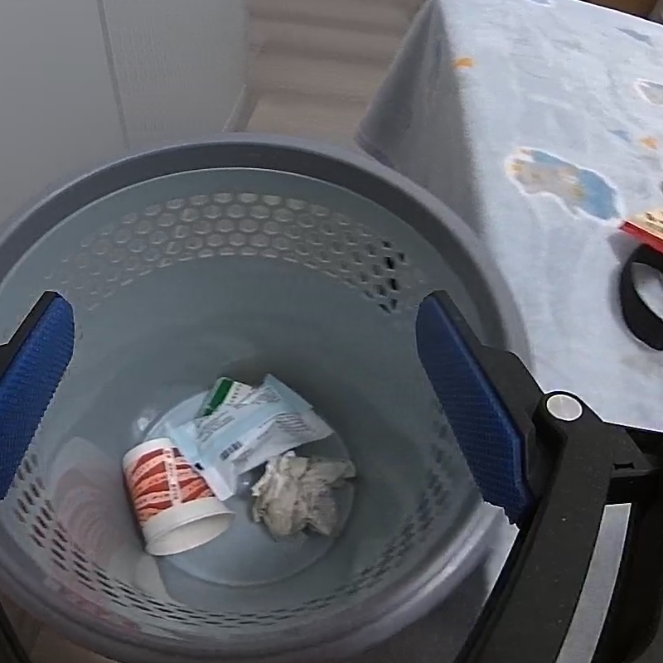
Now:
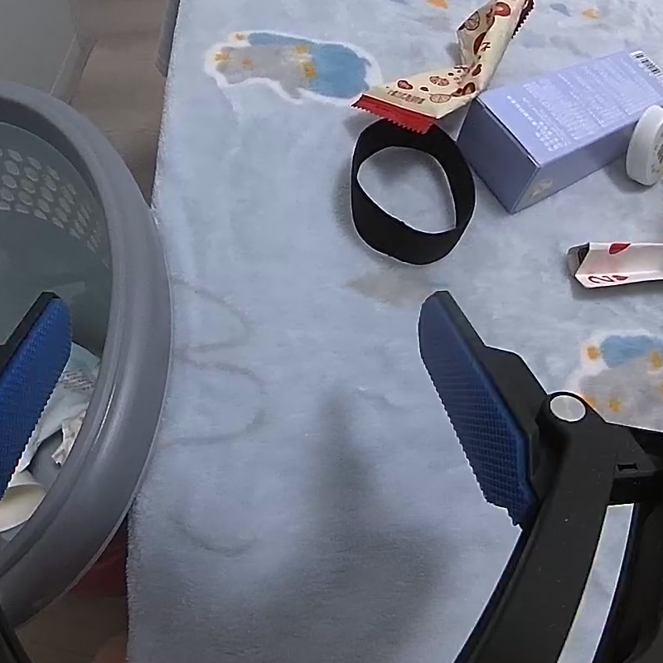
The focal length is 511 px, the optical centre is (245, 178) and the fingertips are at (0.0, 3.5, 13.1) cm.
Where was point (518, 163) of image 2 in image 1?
out of view
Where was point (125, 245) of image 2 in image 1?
[512, 318]
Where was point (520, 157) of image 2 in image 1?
out of view
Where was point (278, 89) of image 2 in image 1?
[562, 204]
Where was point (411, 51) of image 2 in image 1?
[640, 186]
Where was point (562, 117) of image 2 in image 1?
out of view
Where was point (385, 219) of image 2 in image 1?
[653, 318]
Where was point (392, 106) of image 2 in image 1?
[650, 235]
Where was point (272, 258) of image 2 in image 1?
[576, 337]
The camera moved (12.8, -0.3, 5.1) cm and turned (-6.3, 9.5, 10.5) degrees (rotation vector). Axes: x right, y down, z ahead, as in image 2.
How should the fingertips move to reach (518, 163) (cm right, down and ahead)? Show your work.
Same point in image 1: out of view, so can't triangulate
Depth by eye ≈ 18.2 cm
Right of the camera ≈ 10.8 cm
Down from the camera ≈ -0.6 cm
From the fingertips = (right, down, depth) - fingertips = (10.8, -0.6, 18.2) - (0.0, 3.5, 13.1) = (10.8, -4.1, 5.1) cm
If I closed now, would that point be between the fingertips? no
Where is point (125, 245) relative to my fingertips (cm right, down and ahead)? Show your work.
Same point in image 1: (512, 318)
Lens distortion: too large to triangulate
Depth by eye ≈ 16.5 cm
Right of the camera = (x - centre x) × depth / focal length = (125 - 245) × 16.5 / 511 = -3.9 cm
Down from the camera = (y - centre y) × depth / focal length = (245 - 178) × 16.5 / 511 = 2.2 cm
From the fingertips = (right, down, depth) - fingertips = (-3.9, 2.2, 16.5) - (0.0, 3.5, 13.1) = (-3.9, -1.3, 3.4) cm
If I closed now, would that point be between the fingertips? no
